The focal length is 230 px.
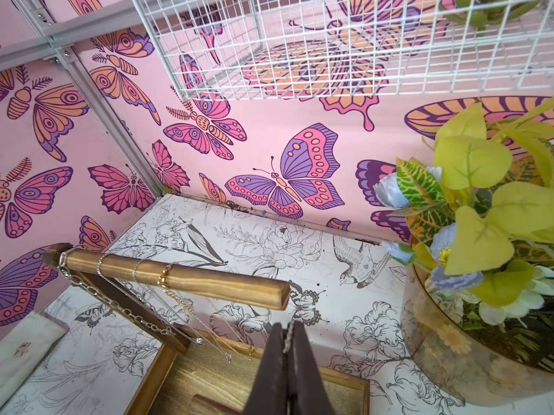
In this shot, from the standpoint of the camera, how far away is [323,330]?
361 millimetres

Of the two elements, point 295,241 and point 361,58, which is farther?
point 295,241

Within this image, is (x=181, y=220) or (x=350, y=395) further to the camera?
(x=181, y=220)

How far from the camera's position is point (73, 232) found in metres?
0.614

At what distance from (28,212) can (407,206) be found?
2.433 ft

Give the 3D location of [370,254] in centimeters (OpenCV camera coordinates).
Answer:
(17.4, 8.1, 42.7)

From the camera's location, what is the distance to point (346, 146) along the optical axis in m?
0.375

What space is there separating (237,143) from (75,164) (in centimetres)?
42.5

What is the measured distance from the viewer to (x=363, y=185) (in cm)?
40.7

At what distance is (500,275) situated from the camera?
181 millimetres

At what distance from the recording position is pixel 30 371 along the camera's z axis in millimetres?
428

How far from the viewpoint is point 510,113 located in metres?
0.252

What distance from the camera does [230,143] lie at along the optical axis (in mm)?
498

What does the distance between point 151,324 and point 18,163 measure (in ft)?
1.581

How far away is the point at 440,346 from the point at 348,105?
294mm

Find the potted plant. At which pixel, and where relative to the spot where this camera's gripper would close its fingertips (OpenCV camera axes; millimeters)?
(499, 233), offset (120, -35, 29)

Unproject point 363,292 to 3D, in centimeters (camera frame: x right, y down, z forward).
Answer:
(14.5, 13.1, 38.4)

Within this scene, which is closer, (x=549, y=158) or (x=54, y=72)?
(x=549, y=158)
